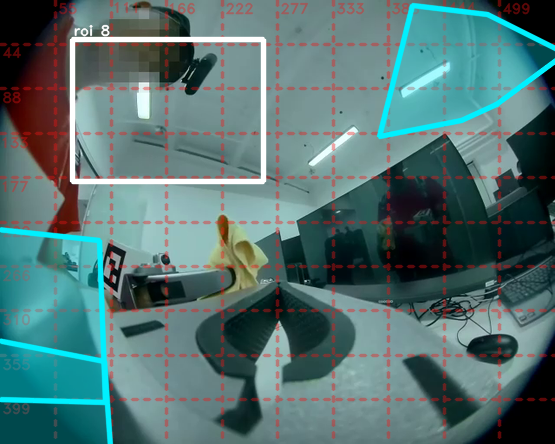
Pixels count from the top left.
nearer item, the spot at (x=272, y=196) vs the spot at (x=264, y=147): the spot at (x=264, y=147)
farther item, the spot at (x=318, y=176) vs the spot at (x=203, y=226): the spot at (x=318, y=176)
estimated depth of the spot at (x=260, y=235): 278 cm
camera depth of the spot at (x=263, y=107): 186 cm
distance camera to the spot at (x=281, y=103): 194 cm
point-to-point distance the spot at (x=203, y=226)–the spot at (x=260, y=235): 117 cm
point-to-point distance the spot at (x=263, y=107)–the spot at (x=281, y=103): 37 cm
